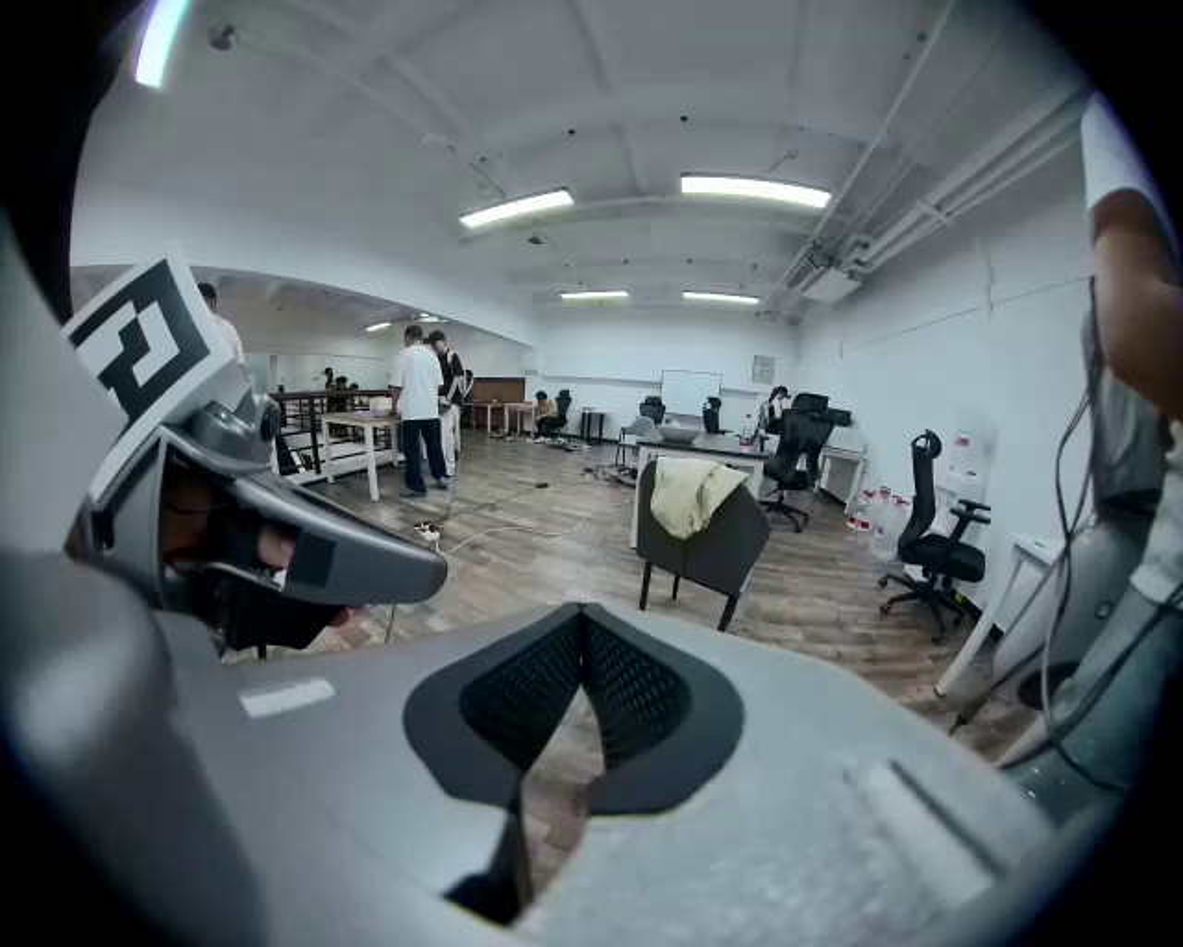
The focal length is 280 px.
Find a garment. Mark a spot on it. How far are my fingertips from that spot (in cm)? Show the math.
Where the fingertips would meet: at (568, 599), depth ≈ 10.7 cm
Garment: at (695, 494), depth ≈ 67.5 cm
Ahead = object depth - fingertip depth = 67.5 - 10.7 = 56.8 cm
Right of the fingertips ≈ 28.4 cm
Down from the fingertips ≈ 1.5 cm
Straight-line distance = √(ahead² + right² + down²) = √(56.8² + 28.4² + 1.5²) = 63.5 cm
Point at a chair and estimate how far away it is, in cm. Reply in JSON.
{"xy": [712, 542], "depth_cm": 75.3}
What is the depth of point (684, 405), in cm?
535.8
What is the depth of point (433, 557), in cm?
11.9
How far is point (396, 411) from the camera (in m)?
2.535
